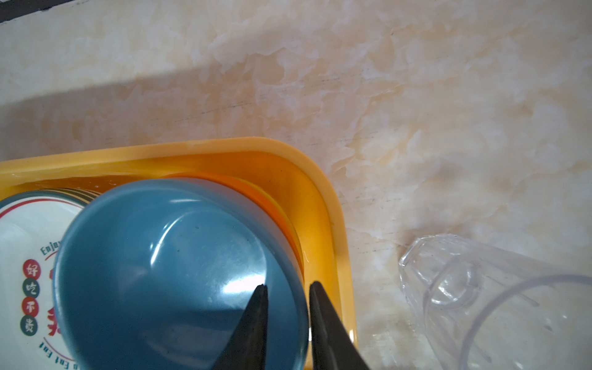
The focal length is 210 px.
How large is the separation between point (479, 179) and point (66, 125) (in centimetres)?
38.9

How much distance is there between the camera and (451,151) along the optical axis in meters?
0.170

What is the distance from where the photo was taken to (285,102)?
0.185 m

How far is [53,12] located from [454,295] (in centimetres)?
45.5

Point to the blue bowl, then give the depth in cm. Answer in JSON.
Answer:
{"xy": [159, 272], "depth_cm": 12.5}

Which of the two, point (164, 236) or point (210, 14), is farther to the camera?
point (210, 14)

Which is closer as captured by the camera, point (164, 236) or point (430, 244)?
point (164, 236)

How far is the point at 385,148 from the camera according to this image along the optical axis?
17.6 centimetres

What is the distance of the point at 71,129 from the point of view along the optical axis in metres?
0.212

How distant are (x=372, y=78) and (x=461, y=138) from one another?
8.6 cm

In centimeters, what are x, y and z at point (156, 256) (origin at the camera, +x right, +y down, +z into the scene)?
(-7.9, 4.5, 12.4)

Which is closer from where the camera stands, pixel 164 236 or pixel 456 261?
pixel 164 236

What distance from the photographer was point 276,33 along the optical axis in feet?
0.605

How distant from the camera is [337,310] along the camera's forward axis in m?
0.118

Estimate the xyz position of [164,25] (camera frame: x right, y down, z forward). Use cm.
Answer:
(-11.7, -13.4, 19.7)

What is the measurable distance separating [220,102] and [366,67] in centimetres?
13.3

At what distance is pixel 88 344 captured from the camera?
3.97 inches

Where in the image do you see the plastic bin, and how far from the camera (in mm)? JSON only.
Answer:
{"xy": [320, 179], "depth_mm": 111}

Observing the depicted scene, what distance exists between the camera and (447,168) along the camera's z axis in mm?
171
